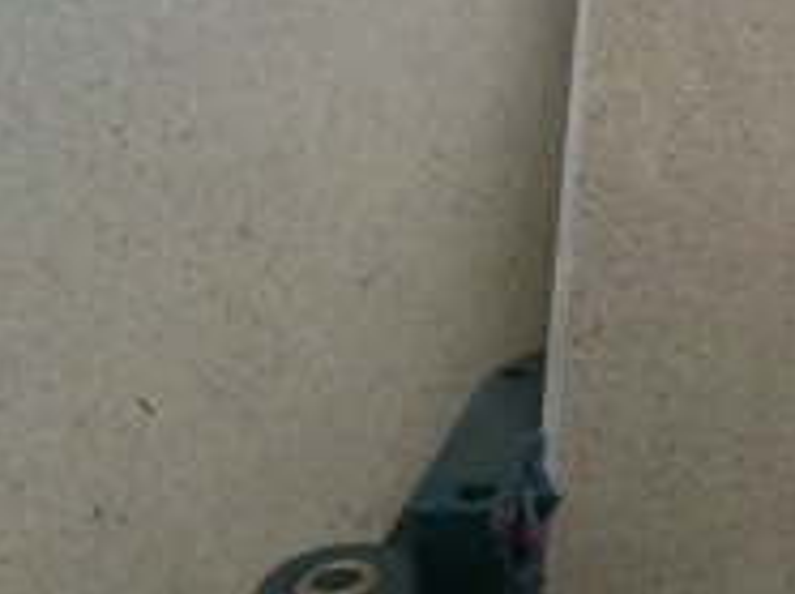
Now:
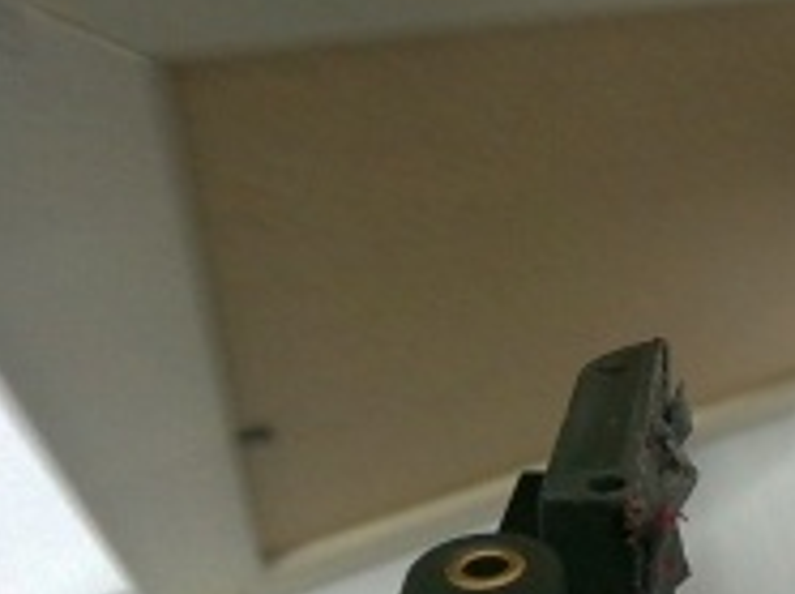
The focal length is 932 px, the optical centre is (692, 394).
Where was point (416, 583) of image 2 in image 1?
on the gripper
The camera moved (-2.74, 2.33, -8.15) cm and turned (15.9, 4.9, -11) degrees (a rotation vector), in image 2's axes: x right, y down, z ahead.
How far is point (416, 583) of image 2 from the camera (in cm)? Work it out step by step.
Match in image 1: it moves with the camera, so can't triangulate
Depth by eye: about 6.9 cm
